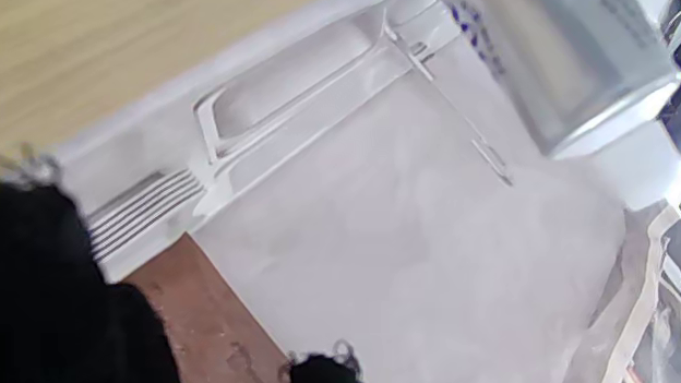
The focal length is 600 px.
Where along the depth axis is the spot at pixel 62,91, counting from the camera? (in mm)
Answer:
431 mm or so.
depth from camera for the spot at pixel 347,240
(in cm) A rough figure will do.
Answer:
It's 75 cm away.
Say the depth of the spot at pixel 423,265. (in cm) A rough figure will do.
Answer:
It's about 81 cm away.
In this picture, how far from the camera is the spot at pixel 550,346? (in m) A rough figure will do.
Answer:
Somewhere near 0.88 m.
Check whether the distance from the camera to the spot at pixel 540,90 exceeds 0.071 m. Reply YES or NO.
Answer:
YES
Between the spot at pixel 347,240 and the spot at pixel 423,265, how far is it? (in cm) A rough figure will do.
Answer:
The distance is about 12 cm.
